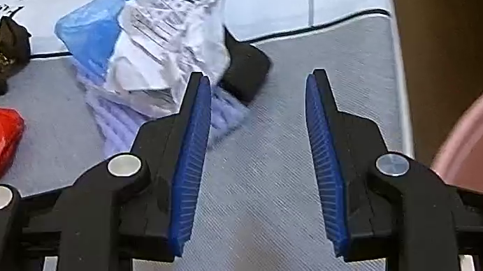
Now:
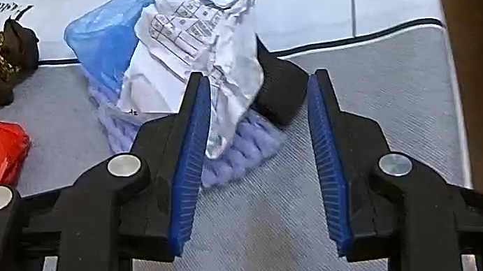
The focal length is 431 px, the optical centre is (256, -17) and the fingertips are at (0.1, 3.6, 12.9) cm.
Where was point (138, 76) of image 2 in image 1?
[121, 59]
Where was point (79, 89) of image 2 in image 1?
[69, 78]
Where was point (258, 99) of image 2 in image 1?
[224, 78]
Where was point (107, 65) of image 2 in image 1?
[94, 53]
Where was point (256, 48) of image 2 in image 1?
[224, 36]
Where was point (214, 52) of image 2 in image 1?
[185, 36]
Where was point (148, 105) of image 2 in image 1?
[130, 84]
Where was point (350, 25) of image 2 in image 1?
[308, 16]
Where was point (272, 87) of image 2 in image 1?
[238, 68]
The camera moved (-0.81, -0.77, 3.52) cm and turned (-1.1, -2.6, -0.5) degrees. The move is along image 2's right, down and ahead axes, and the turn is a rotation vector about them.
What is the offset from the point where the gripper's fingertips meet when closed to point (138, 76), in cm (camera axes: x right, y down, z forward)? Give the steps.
Match in image 1: (121, 59)
Lens distortion: small
With the camera's turn undone = (121, 59) rotated by (1.1, 2.6, 0.5) degrees = (142, 48)
Shift in y = 48 - 76 = -28 px
Pixels from centre = 48 - (-17) = 65 px
Depth = (focal length · move down - pixels from centre · move ahead) / shift = (431 · (-0.77) - 65 · 3.52) / (-28) = (-331.87 - 228.8) / (-28) = -560.67 / (-28) = 20.0 cm
Right of the camera ≈ -5.7 cm
Down from the camera ≈ 4.5 cm
Offset = (right, down, depth) - fingertips = (-5.7, 4.5, 20.0) - (0.1, 3.6, 12.9) = (-5.8, 0.9, 7.1) cm
Between the fingers? no
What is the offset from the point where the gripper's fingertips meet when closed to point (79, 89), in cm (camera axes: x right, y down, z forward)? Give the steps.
Match in image 1: (69, 78)
Lens distortion: large, but it mostly cancels out here
With the camera's turn undone = (69, 78) rotated by (1.1, 2.6, 0.5) degrees = (92, 66)
Shift in y = 66 - 89 = -23 px
Pixels from centre = 66 - (-17) = 83 px
Depth = (focal length · move down - pixels from centre · move ahead) / shift = (431 · (-0.77) - 83 · 3.52) / (-23) = (-331.87 - 292.16) / (-23) = -624.03 / (-23) = 27.1 cm
Right of the camera ≈ -12.1 cm
Down from the camera ≈ 7.3 cm
Offset = (right, down, depth) - fingertips = (-12.1, 7.3, 27.1) - (0.1, 3.6, 12.9) = (-12.2, 3.7, 14.2) cm
Between the fingers? no
